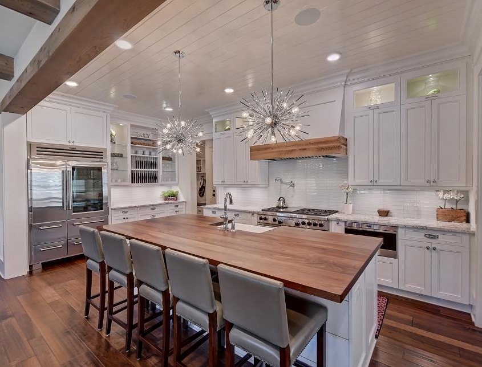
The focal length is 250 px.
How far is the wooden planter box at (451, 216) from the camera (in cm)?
298.0
